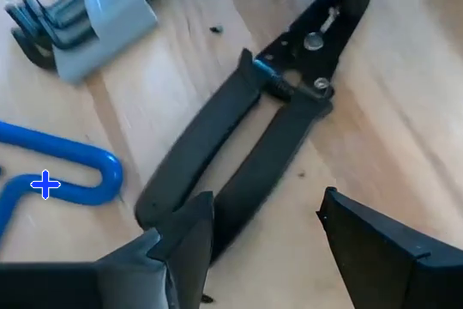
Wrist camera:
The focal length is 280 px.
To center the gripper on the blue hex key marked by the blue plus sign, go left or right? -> Left
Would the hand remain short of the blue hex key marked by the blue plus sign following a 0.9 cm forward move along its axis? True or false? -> True
